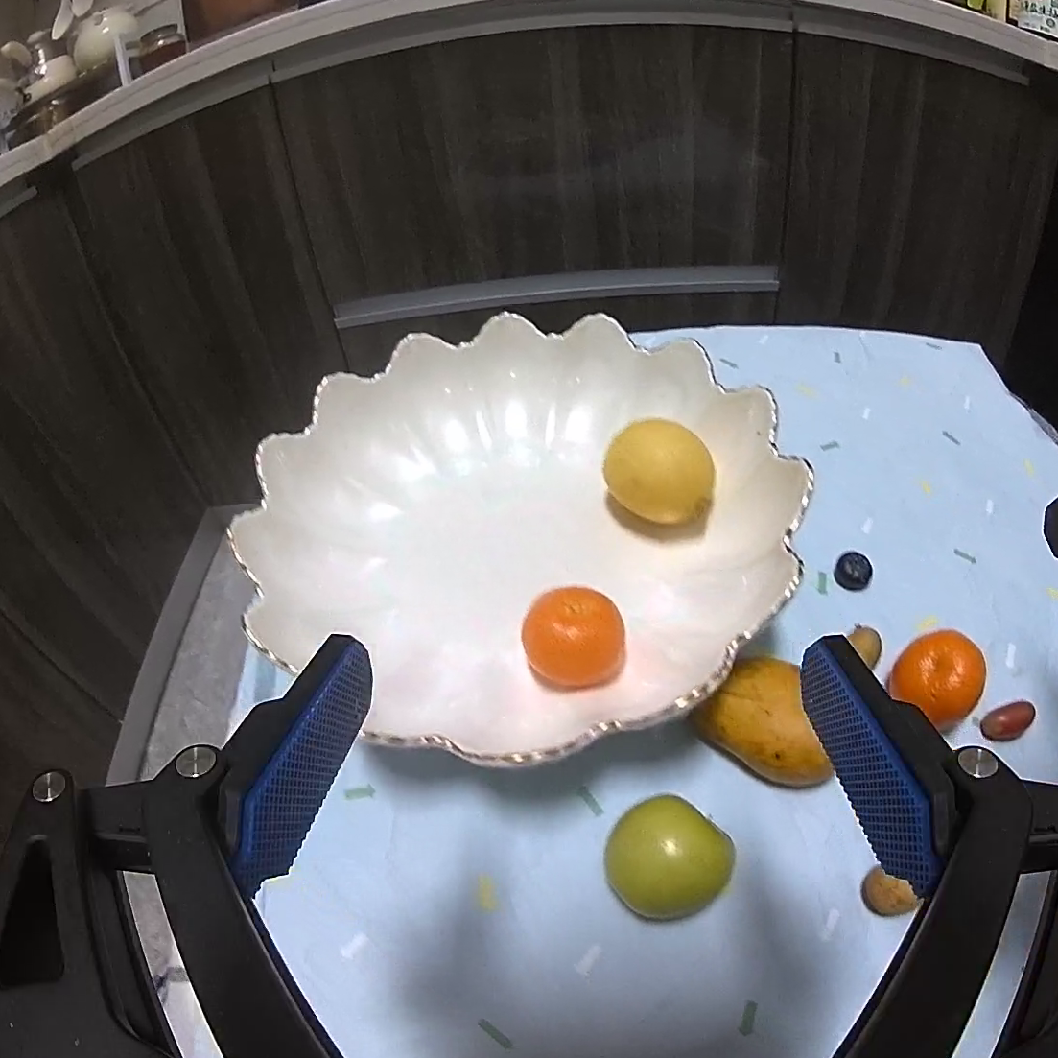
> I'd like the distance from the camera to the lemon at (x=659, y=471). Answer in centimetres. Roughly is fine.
approximately 29 cm
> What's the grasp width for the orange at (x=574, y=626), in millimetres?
approximately 44 mm
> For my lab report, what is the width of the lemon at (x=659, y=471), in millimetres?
approximately 58 mm
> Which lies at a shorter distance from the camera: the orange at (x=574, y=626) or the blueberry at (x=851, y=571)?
the orange
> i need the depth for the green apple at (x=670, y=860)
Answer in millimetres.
approximately 169 mm
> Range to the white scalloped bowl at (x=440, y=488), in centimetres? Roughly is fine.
approximately 36 cm
